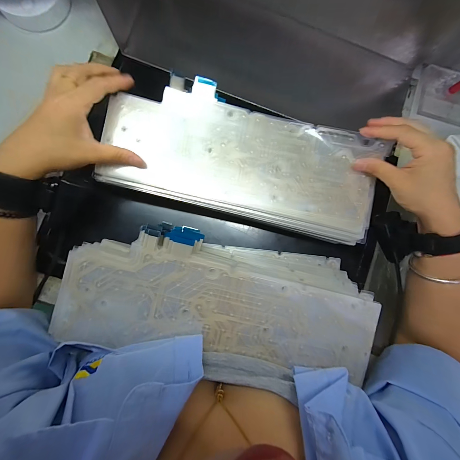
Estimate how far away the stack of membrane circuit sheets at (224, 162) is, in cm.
28.8
